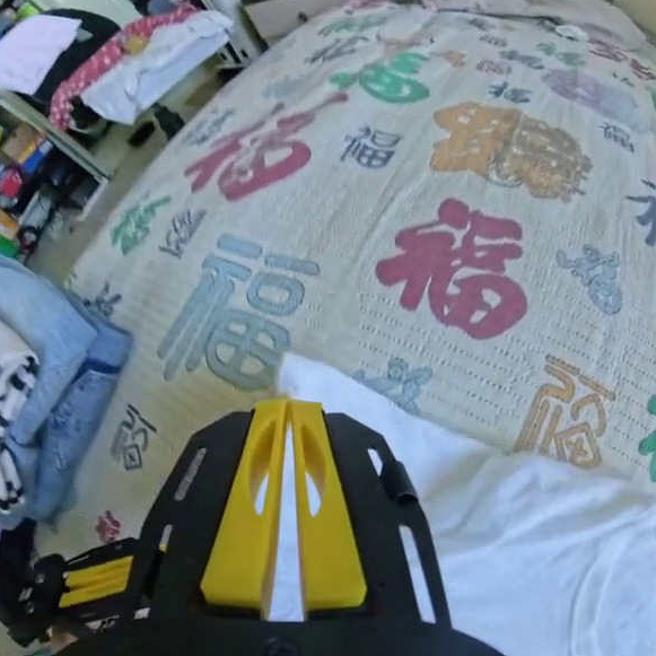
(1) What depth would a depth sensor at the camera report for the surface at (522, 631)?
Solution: 12.4 centimeters.
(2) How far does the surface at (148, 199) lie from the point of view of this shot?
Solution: 40.9 centimeters.
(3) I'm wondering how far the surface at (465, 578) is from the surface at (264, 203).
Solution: 36.4 centimeters.
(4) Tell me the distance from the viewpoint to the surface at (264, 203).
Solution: 32.0 centimeters.
